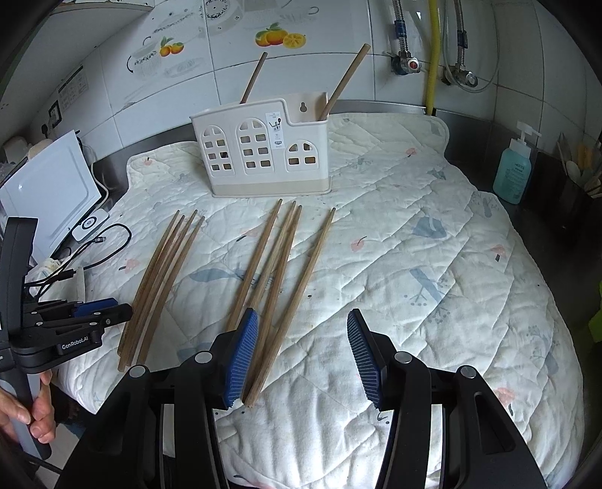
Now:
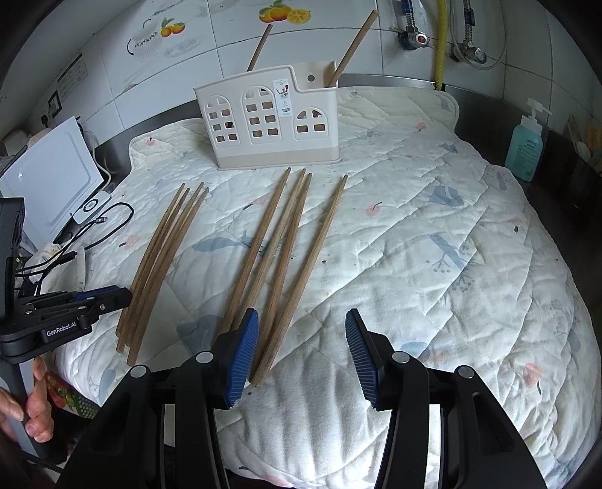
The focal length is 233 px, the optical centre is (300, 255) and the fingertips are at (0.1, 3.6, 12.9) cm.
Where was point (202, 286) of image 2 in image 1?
[200, 314]
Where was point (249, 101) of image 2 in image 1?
[243, 133]
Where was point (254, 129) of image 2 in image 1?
[247, 160]
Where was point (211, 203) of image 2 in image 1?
[207, 232]
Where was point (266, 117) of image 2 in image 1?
[260, 149]
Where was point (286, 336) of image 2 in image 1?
[275, 363]
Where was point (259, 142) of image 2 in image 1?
[252, 172]
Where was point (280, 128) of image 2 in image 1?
[272, 160]
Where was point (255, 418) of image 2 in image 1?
[248, 433]
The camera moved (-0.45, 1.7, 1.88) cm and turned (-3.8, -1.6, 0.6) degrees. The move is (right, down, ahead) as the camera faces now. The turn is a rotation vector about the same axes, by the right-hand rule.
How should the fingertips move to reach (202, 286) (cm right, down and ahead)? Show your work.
Same point in image 1: (200, 314)
Lens distortion: too large to triangulate
Depth ≈ 18.3 cm
Right of the camera ≈ -8.2 cm
Down from the camera ≈ 2.6 cm
Offset = (right, down, depth) − fingertips = (-8.2, 2.6, 18.3) − (0.1, 3.6, 12.9) = (-8.3, -1.0, 5.4) cm
Would closing now pinch that exact spot? no
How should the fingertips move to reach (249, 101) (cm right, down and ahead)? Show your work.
Same point in image 1: (243, 133)
Lens distortion: too large to triangulate
Depth ≈ 24.1 cm
Right of the camera ≈ -6.4 cm
Down from the camera ≈ -19.5 cm
Offset = (right, down, depth) − fingertips = (-6.4, -19.5, 24.1) − (0.1, 3.6, 12.9) = (-6.5, -23.1, 11.2) cm
Would closing now pinch that exact spot? no
